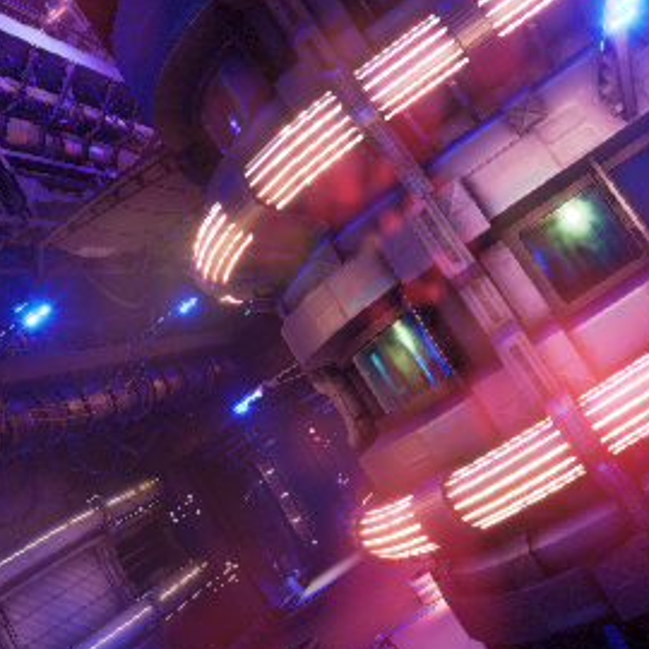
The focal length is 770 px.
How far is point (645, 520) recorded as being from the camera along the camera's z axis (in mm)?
8804

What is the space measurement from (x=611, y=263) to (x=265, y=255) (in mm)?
4698

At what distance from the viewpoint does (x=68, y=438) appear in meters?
26.9

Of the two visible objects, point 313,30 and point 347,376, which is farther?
point 347,376

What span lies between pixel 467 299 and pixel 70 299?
33.2 metres

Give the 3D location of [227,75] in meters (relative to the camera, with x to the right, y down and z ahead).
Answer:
(-1.42, -3.81, 11.54)

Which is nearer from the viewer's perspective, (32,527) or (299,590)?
(32,527)

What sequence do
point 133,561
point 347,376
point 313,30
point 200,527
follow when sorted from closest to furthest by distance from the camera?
point 313,30
point 347,376
point 133,561
point 200,527

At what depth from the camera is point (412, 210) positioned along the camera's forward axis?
370 inches

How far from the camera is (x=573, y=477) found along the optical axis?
866 cm

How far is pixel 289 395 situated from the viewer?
1669 inches

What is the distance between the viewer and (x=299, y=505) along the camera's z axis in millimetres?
50165

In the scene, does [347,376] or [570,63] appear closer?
[570,63]

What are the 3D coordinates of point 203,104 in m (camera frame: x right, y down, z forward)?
(-1.89, -3.59, 12.39)

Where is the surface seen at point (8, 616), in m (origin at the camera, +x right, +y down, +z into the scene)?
(-12.26, 11.35, 33.92)

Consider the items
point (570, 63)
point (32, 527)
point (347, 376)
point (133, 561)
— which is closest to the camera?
point (570, 63)

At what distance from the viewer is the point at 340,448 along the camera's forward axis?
63.0 meters

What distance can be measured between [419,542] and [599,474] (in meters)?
2.60

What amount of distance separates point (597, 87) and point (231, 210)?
4.89 meters

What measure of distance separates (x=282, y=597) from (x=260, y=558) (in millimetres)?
2689

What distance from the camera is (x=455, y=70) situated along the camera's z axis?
8.84 metres

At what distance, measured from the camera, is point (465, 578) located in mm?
11080

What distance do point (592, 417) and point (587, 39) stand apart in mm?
4640
